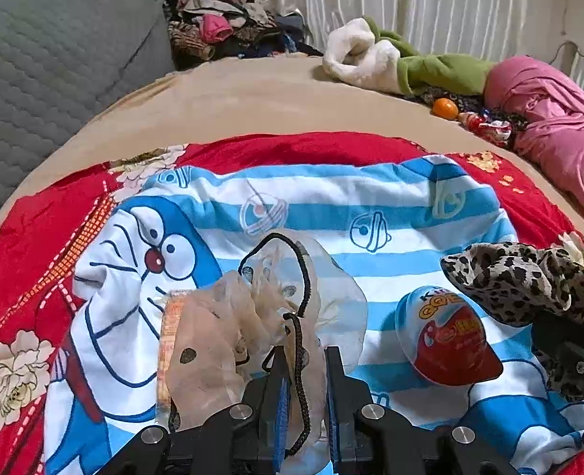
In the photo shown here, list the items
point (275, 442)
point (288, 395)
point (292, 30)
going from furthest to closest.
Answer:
1. point (292, 30)
2. point (288, 395)
3. point (275, 442)

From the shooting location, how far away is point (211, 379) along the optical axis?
9.6 cm

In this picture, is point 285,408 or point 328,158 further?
point 328,158

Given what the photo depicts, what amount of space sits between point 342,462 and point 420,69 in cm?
81.5

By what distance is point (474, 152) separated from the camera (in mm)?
444

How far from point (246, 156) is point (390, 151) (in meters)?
0.16

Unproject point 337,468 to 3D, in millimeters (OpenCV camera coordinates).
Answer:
(11, 56, 55)

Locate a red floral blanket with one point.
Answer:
(31, 249)

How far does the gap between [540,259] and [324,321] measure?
99 millimetres

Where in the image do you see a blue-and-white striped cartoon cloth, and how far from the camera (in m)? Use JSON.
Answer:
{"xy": [362, 220], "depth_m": 0.230}

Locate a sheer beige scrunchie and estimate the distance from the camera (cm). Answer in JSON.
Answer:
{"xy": [239, 334], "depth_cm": 10.4}

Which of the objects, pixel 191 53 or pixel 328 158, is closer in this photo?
pixel 328 158

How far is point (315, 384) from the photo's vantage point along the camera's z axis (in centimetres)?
8.7

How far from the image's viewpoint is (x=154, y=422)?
127 mm

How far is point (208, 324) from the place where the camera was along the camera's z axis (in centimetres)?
10.9

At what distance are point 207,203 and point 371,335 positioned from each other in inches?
5.82

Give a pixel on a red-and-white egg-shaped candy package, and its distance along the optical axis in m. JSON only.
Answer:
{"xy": [449, 339], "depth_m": 0.124}

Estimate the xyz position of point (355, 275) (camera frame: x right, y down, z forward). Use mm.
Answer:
(46, 27, 208)

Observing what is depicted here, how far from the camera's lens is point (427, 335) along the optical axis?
0.434ft

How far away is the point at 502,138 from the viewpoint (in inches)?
18.86

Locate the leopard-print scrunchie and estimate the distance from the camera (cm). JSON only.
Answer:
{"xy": [532, 282], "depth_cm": 8.4}

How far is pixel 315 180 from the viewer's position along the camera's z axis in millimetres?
222

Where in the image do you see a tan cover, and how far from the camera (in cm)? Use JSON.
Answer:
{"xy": [244, 102], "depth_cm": 56.7}
